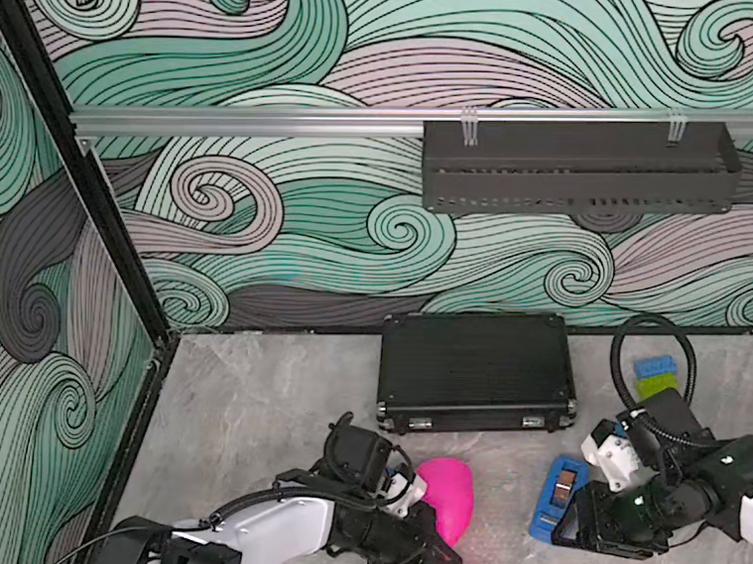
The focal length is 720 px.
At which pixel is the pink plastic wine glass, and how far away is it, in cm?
(449, 484), 93.4 cm
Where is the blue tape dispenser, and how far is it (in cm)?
(567, 475), 99.6 cm
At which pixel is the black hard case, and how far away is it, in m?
(505, 354), 1.169 m
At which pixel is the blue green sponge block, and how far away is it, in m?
(654, 377), 1.152 m
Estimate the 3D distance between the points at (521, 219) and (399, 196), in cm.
18.8
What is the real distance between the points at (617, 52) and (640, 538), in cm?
61.2
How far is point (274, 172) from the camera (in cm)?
105.9
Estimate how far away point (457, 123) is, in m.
0.951
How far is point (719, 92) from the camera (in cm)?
96.2
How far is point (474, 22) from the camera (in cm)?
88.6
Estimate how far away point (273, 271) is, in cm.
117.1
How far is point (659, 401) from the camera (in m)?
0.667
